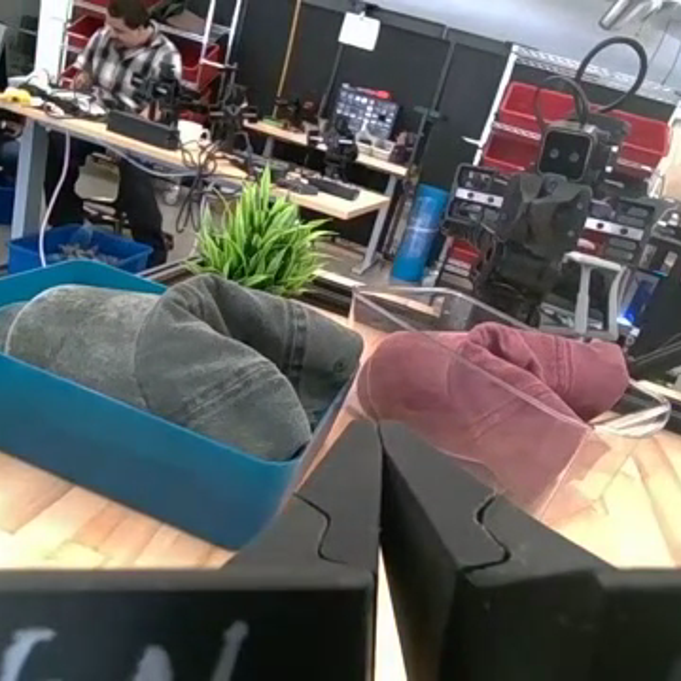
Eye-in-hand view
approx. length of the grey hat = 200mm.
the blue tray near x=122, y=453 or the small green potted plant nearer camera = The blue tray.
